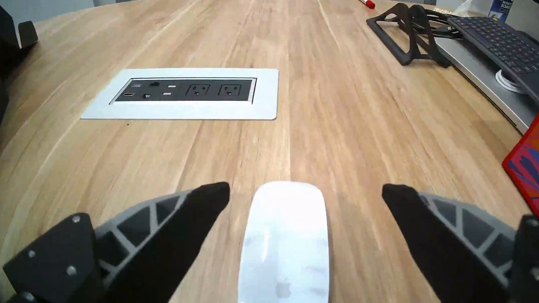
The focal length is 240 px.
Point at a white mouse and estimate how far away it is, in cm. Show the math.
Position in the image: (286, 259)
Edges: (240, 257), (329, 261)
Size in pixels = sqrt((329 - 240)^2 + (261 - 257)^2) = 89 px
Actual size: about 5.7 cm
Distance = focal length * actual size / size in pixels = 240 * 5.7 / 89 = 15.4 cm
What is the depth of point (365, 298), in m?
0.146
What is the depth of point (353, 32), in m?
0.516
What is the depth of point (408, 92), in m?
0.343
